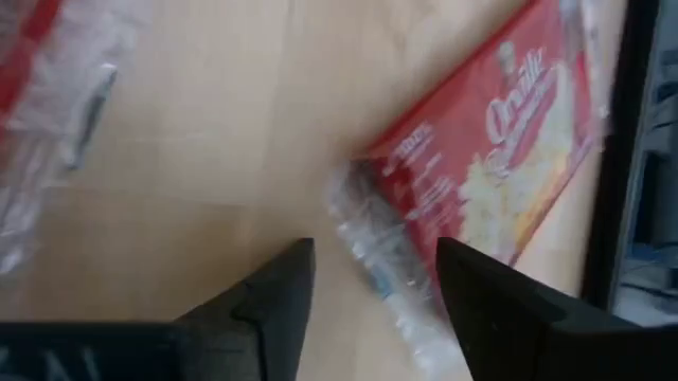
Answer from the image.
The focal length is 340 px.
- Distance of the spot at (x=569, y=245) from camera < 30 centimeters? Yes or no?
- Yes.
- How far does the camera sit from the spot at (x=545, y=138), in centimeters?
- It's 14.3 centimeters away.
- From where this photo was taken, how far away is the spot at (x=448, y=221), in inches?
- Close to 4.3 inches.
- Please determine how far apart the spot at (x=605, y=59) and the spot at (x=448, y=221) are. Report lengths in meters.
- 0.190 meters or so.
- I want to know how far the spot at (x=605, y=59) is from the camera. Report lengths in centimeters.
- It's roughly 21.1 centimeters from the lens.
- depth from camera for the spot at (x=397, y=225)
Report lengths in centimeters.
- The camera is 11.9 centimeters from the spot at (x=397, y=225).
